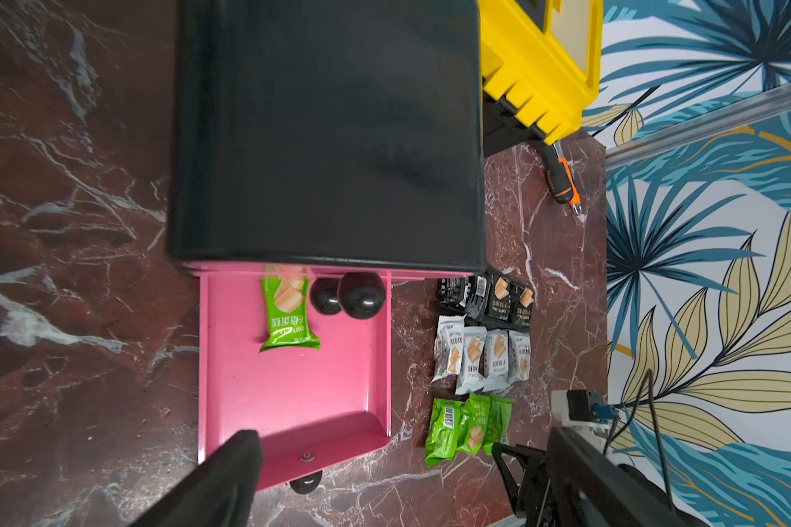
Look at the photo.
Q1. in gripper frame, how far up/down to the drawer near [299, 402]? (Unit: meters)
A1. It's 0.164m down.

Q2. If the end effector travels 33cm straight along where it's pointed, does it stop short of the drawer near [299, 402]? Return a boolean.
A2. false

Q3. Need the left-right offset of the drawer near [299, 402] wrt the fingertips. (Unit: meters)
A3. It's 0.105m to the left.

